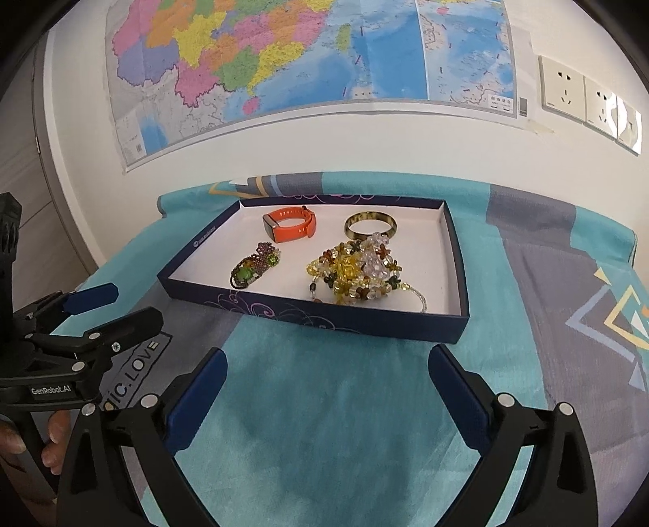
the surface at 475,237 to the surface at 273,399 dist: 10.5 in
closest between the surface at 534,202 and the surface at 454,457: the surface at 454,457
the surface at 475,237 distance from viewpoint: 9.9 in
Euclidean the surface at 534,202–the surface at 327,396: 14.8 in
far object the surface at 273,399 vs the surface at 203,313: the surface at 203,313
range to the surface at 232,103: 12.9 in
